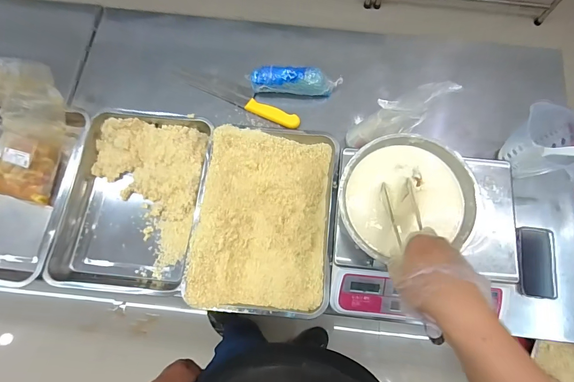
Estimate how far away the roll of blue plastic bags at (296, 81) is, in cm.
77.4
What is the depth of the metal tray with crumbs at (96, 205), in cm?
71.2
